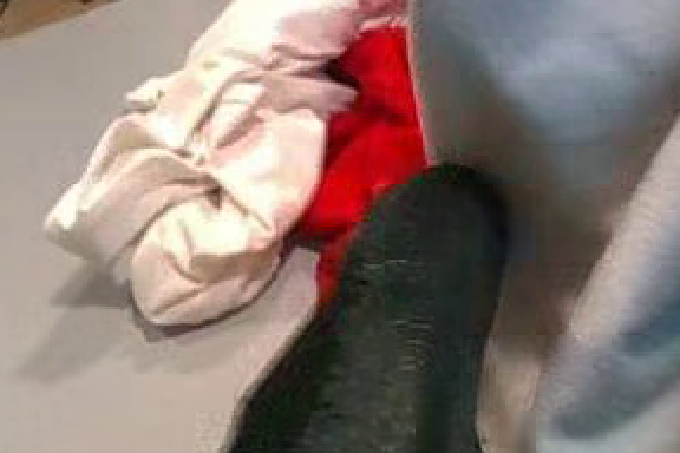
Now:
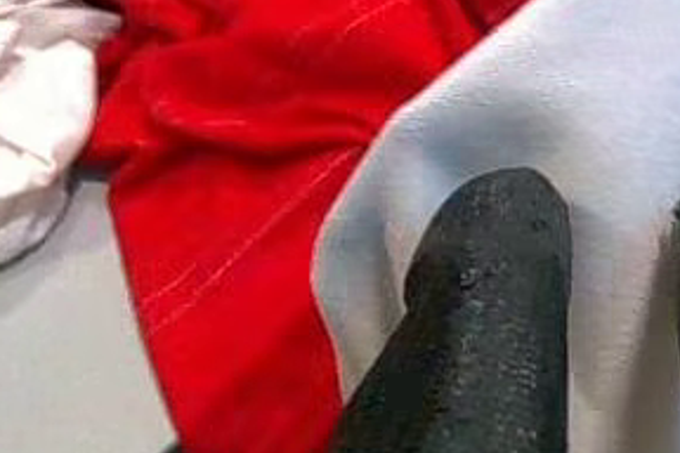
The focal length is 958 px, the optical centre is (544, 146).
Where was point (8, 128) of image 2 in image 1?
[238, 187]
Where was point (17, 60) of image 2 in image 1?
[257, 122]
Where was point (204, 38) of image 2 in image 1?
hidden
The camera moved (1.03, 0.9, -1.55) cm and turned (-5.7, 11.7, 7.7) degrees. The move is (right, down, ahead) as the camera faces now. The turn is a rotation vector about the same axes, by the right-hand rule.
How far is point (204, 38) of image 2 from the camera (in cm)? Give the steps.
In image 1: hidden, so can't triangulate
Depth by eye ≈ 41.2 cm
